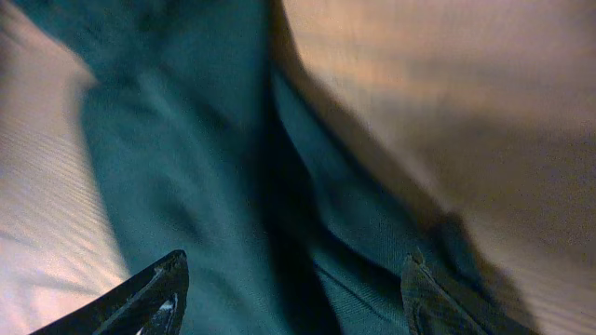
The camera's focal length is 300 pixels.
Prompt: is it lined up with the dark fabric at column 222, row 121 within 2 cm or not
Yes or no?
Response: No.

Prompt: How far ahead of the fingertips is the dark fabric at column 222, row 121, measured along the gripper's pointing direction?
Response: I'd say 0.130 m.

